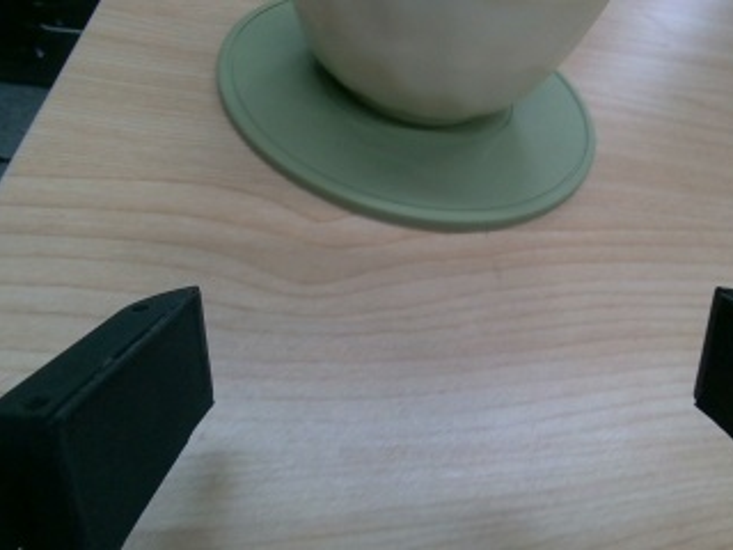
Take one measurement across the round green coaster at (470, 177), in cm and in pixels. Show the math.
True size ≈ 14.3 cm
Opposite edges: (218, 78), (583, 177)
Size in the image = √((583 − 218)² + (177 − 78)²) = 378 px
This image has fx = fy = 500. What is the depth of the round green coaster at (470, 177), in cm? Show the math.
Depth = focal length × true size ÷ size in the image = 500 × 14.3 ÷ 378 = 18.9 cm
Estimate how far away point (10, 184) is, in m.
0.143
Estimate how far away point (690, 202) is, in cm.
20.6
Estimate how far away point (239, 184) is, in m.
0.161
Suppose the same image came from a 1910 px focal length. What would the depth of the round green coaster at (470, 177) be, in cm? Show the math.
Depth = focal length × true size ÷ size in the image = 1910 × 14.3 ÷ 378 = 72.3 cm
